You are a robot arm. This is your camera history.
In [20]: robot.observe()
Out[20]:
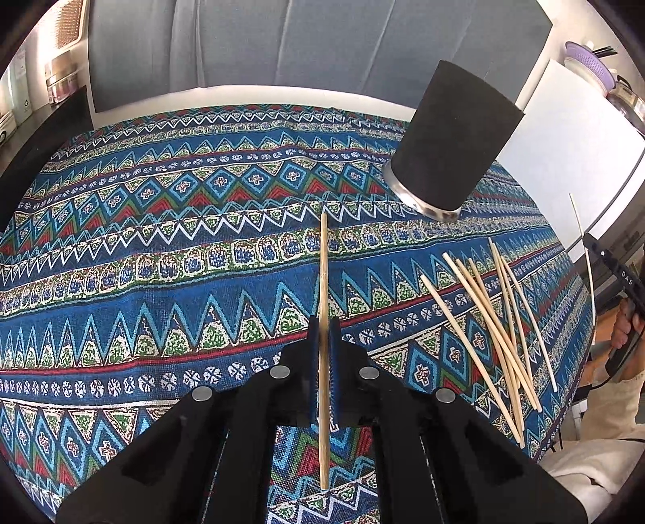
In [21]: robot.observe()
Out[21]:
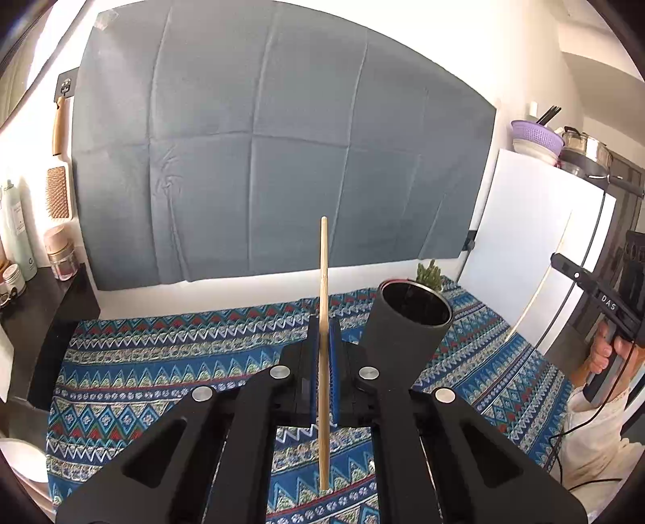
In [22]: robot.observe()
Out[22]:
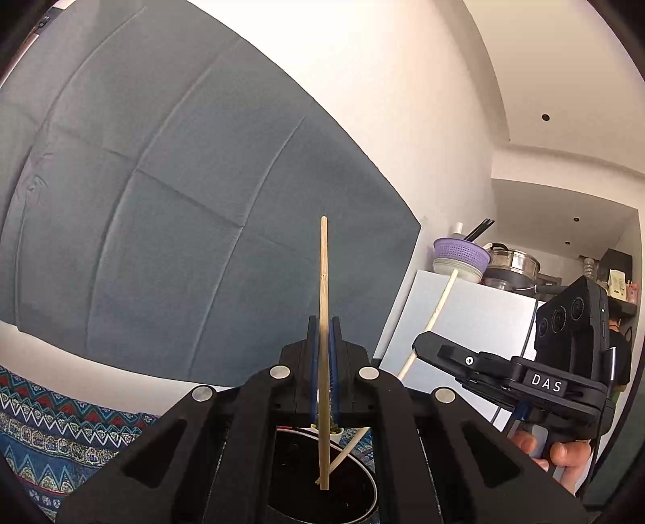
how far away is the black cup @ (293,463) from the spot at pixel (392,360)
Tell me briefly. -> About 737 mm apart.
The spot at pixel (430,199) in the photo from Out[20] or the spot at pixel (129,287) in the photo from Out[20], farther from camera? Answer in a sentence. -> The spot at pixel (430,199) in the photo from Out[20] lies farther out.
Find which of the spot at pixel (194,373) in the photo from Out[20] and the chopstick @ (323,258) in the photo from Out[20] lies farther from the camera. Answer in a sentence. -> The farther one is the chopstick @ (323,258) in the photo from Out[20].
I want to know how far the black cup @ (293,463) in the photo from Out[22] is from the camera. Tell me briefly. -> 150 mm from the camera.
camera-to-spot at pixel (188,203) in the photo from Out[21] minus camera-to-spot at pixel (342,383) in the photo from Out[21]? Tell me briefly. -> Something like 340 mm.
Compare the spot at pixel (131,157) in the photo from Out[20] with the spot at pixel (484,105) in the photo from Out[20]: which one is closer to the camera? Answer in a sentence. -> The spot at pixel (484,105) in the photo from Out[20] is closest.
